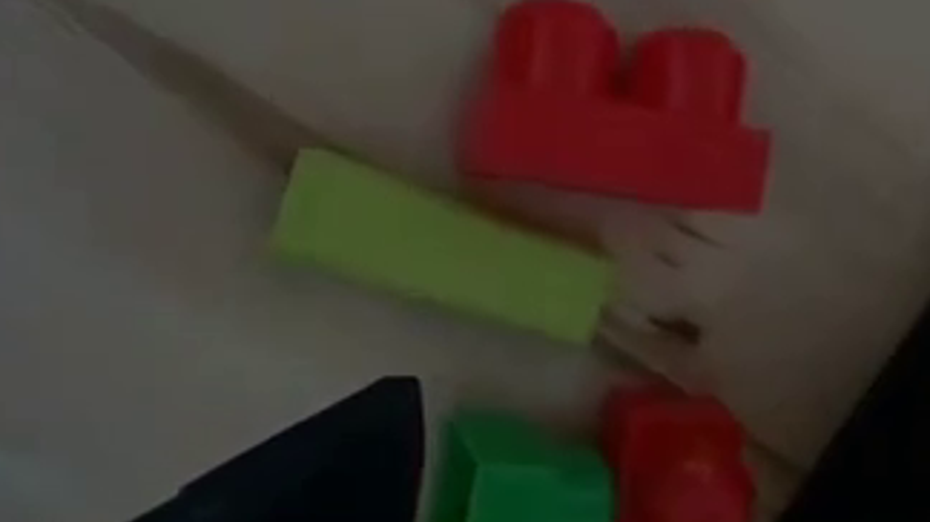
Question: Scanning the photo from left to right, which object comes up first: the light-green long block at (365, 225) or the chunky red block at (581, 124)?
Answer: the light-green long block

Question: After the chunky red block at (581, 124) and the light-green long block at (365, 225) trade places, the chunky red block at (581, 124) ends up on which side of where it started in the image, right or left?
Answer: left

